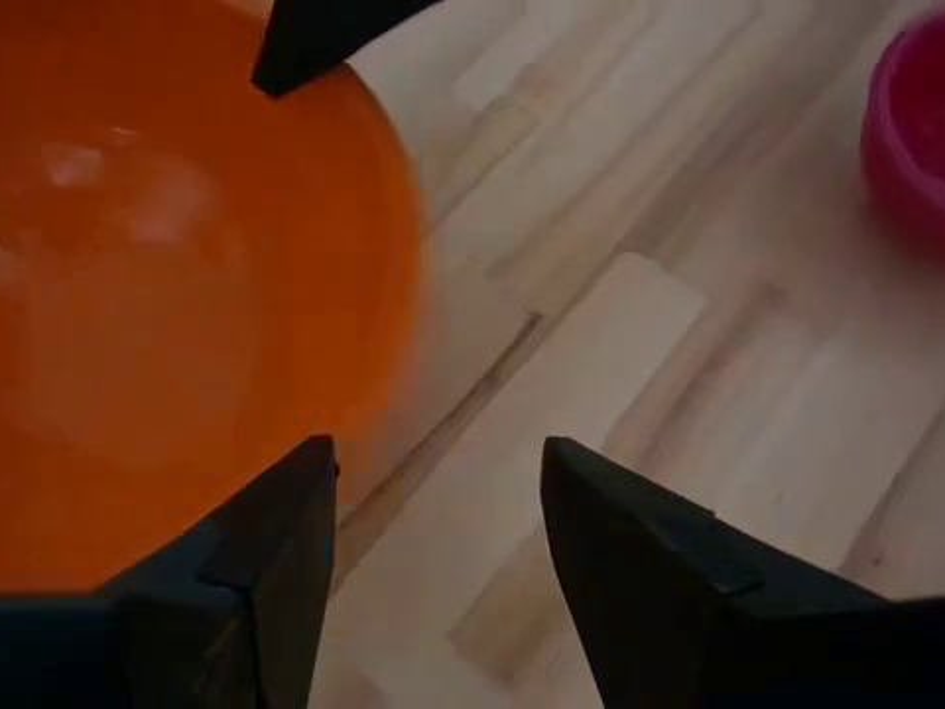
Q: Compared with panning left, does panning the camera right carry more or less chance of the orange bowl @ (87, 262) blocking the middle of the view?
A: less
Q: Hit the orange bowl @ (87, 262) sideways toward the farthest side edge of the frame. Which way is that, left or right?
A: right
